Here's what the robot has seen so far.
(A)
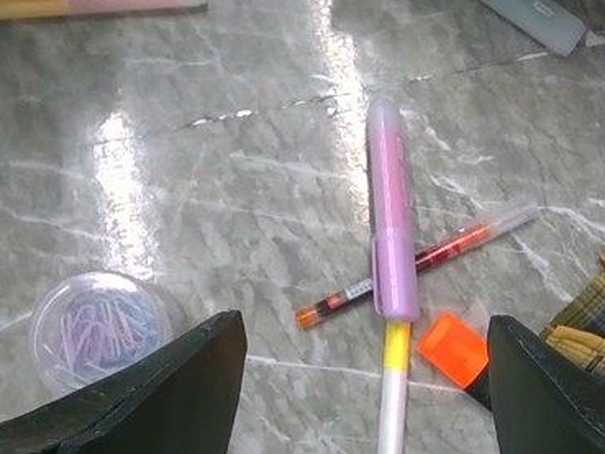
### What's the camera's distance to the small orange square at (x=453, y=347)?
12.7 in

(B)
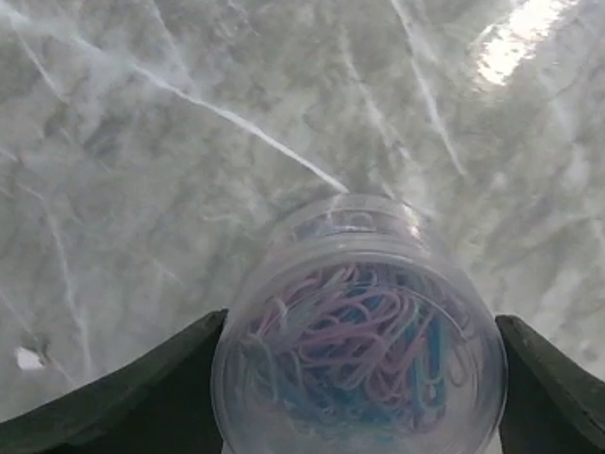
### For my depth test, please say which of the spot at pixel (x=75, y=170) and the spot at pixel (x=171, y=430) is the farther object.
the spot at pixel (x=75, y=170)

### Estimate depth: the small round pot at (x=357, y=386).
5.0 in

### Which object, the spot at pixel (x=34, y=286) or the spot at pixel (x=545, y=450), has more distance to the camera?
the spot at pixel (x=34, y=286)

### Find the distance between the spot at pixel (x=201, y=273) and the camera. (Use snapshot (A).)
13.8 in

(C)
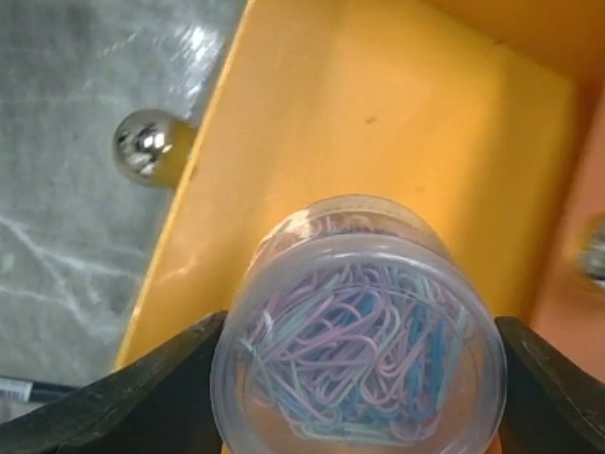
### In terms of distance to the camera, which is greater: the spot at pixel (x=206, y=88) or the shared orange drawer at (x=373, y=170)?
the spot at pixel (x=206, y=88)

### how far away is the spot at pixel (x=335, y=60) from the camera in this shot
9.8 in

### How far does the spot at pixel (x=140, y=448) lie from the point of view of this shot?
3.7 in

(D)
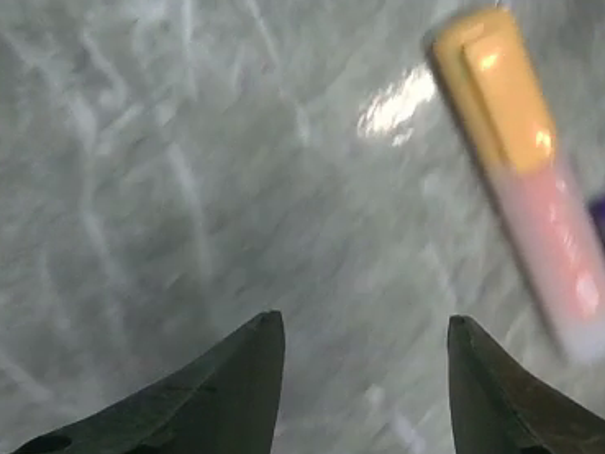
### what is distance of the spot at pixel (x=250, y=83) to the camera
7.2 in

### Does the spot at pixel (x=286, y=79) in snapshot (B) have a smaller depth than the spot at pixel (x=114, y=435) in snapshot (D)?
no

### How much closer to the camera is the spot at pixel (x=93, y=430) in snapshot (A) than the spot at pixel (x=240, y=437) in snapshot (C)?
1.8 in

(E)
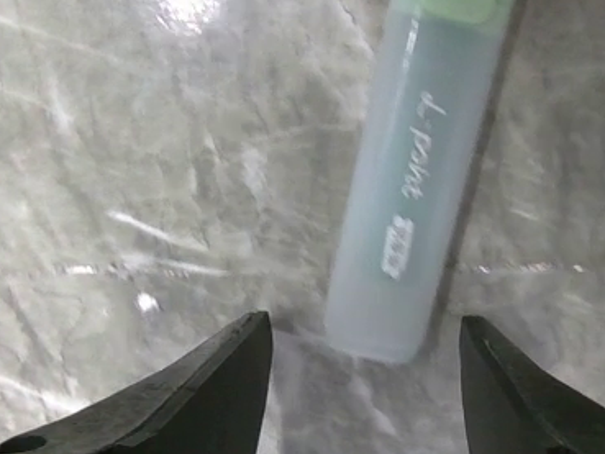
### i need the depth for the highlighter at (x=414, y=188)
5.7 in

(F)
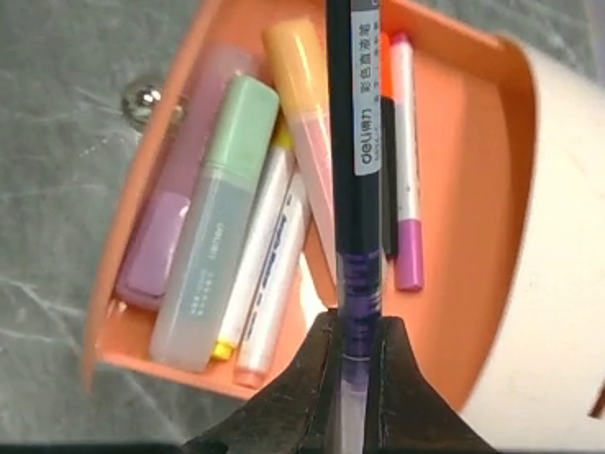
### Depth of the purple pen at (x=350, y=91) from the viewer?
4.5 in

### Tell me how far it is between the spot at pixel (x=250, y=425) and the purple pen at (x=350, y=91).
2.4 in

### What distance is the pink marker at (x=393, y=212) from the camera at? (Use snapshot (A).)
12.8 in

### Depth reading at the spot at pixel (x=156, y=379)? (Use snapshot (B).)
4.1 in

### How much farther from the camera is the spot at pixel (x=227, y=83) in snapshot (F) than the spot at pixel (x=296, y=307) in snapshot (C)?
6.1 in

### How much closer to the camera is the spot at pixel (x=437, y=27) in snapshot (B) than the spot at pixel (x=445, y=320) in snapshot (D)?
1.8 in

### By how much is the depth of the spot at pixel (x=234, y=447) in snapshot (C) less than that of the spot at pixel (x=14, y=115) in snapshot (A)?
9.4 in

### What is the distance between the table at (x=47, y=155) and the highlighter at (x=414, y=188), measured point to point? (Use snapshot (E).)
3.3 in

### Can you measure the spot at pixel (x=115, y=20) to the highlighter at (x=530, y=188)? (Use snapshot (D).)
4.8 in

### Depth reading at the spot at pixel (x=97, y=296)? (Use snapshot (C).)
12.6 in

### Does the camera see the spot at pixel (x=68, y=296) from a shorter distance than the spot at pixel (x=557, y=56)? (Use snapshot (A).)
yes

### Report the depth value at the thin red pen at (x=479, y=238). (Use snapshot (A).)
13.4 in

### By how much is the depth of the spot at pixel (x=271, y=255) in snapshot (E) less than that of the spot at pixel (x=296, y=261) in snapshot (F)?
4.7 in

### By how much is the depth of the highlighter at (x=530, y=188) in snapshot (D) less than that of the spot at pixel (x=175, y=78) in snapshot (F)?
1.3 in

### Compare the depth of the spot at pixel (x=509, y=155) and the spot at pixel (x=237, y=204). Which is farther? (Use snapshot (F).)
the spot at pixel (x=509, y=155)

